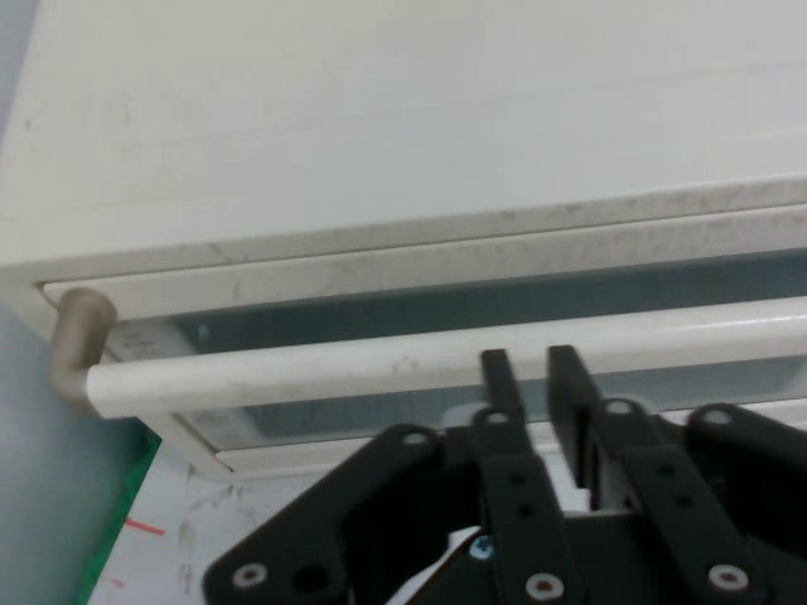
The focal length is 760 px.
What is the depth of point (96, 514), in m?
0.620
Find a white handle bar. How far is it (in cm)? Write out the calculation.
Location: (291, 377)
Edge pixels: (444, 332), (449, 387)
Size in pixels = sqrt((449 - 444)**2 + (387 - 332)**2) = 55 px
Physical size ~ 2.1 cm
Distance from the camera = focal length * physical size / size in pixels = 760 * 2.1 / 55 = 29.0 cm
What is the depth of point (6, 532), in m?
0.534
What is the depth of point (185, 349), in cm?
36.4
